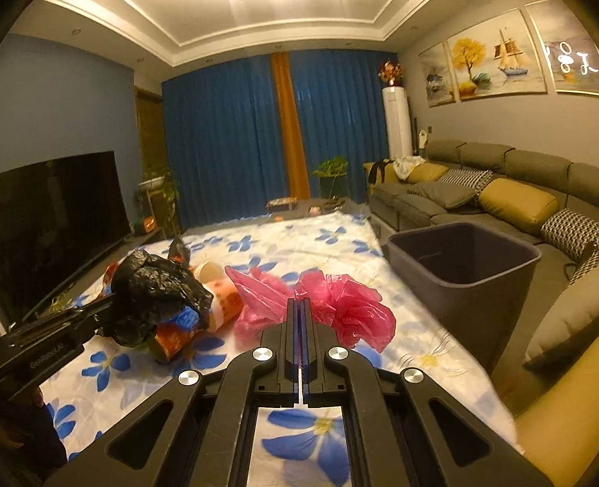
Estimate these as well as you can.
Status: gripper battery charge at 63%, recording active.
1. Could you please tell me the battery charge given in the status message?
63%
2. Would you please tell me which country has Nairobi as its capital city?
Kenya
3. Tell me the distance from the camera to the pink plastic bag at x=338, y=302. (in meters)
Roughly 0.143 m.
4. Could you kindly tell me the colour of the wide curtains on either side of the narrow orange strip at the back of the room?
The wide curtains are blue.
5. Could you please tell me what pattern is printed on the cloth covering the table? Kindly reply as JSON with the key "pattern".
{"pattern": "floral"}
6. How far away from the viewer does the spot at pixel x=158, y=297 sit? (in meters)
I'd say 0.141 m.
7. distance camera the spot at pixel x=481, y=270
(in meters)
Estimated at 0.397 m.
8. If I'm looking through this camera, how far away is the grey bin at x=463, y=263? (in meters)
It's 0.443 m away.
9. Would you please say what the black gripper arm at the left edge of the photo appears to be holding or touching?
It appears to be holding or touching a crumpled black plastic bag.
